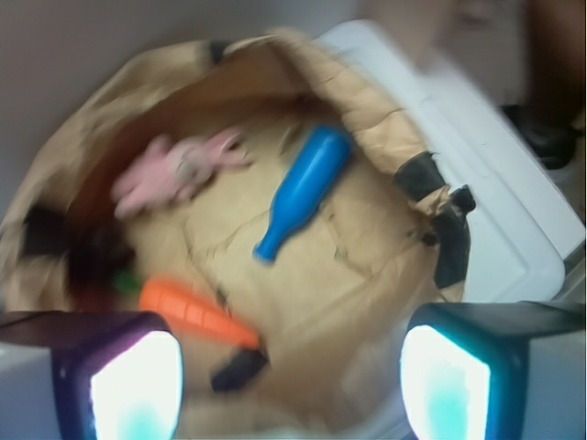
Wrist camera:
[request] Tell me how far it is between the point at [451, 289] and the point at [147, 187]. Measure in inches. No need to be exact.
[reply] 9 in.
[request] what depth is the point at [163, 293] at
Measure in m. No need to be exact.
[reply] 0.23 m.
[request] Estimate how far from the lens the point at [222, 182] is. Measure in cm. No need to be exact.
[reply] 26 cm.
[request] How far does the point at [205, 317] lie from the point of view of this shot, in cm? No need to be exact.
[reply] 22 cm.
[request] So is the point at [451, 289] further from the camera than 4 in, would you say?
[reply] Yep.
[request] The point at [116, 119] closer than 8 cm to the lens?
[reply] Nope.
